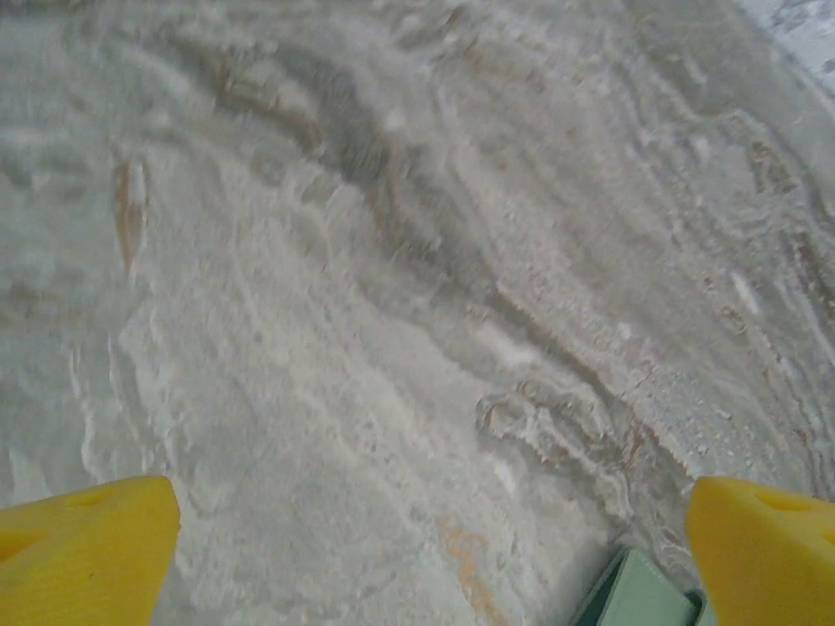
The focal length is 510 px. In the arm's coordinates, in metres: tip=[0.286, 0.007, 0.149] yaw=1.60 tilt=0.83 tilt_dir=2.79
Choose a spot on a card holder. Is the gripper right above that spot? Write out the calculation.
Card holder: at (639, 594)
Spot straight below the gripper: (307, 487)
Gap right in the image ≈ 0.169 m
Gap up in the image ≈ -0.052 m
Image right, in the arm's axes = (cos(yaw), sin(yaw)) = (cos(1.60), sin(1.60)) = (-0.029, 1.000)
Image up, in the arm's axes = (-sin(yaw), cos(yaw)) = (-1.000, -0.029)
Move = gap right × image right + gap up × image up = 0.169 × (-0.029, 1.000) + (-0.052) × (-1.000, -0.029) = (0.047, 0.171) m
Target = tip + move = (0.286, 0.007) + (0.047, 0.171) = (0.333, 0.178) m
Length of the move = √(0.047² + 0.171²) = 0.177 m
Lined up (within 0.02 m)? 0.177 ≥ 0.02, so no
